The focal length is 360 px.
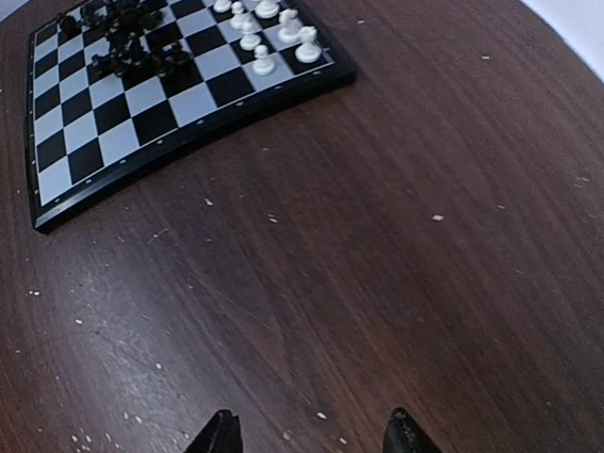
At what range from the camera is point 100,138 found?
25.1 cm

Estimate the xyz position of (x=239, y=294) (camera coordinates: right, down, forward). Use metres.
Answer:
(-0.040, 0.043, 0.226)

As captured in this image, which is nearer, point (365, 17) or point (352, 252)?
point (352, 252)

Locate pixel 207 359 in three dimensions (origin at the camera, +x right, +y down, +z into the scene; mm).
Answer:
(-60, 84, 213)

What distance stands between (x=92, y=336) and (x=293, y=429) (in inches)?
5.99

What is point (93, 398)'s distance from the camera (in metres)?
0.205

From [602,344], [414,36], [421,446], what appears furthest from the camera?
[414,36]

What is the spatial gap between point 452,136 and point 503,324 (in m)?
0.144

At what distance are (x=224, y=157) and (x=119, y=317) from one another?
13.6 centimetres

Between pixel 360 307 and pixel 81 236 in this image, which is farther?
pixel 81 236

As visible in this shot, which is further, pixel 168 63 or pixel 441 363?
pixel 168 63

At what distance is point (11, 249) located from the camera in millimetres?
242

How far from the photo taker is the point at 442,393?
0.658 ft

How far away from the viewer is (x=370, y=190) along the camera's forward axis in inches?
9.68

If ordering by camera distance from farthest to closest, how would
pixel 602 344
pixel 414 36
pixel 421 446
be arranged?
pixel 414 36 → pixel 602 344 → pixel 421 446

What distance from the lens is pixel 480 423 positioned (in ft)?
0.630

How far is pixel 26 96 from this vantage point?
27.7 cm

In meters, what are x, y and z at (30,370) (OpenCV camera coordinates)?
(-0.211, 0.110, 0.210)

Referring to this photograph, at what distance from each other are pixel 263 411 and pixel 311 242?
0.113 metres

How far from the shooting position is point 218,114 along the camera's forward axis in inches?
9.89

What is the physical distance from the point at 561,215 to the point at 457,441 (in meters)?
0.186

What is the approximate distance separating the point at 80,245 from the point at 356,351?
0.701ft

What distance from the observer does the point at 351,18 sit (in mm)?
303
